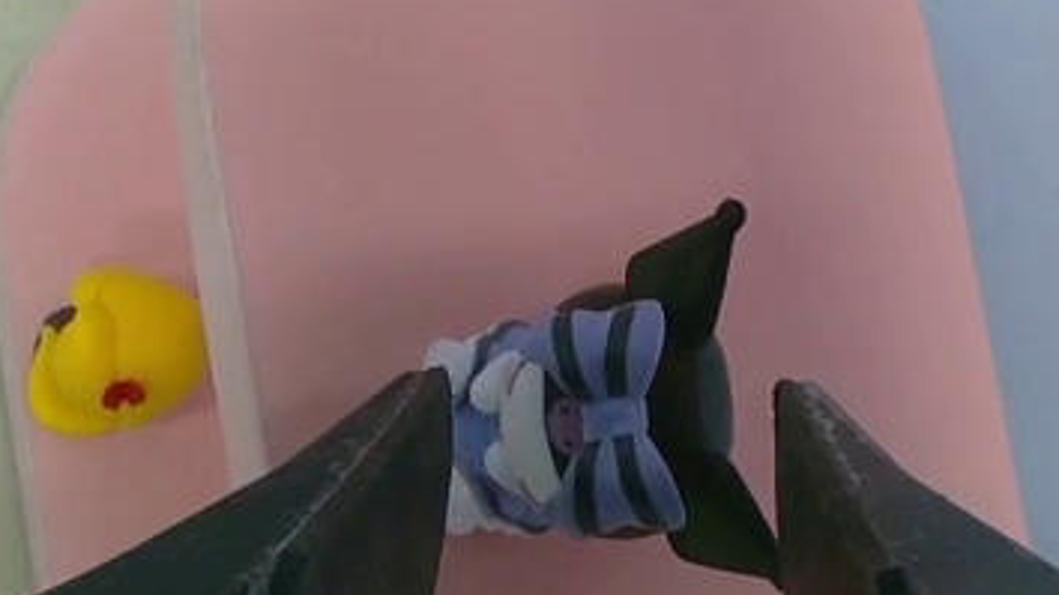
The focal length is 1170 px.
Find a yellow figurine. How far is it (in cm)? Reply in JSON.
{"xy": [121, 360], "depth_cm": 26.0}
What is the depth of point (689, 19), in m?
0.234
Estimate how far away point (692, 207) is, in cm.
22.6
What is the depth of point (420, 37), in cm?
19.4
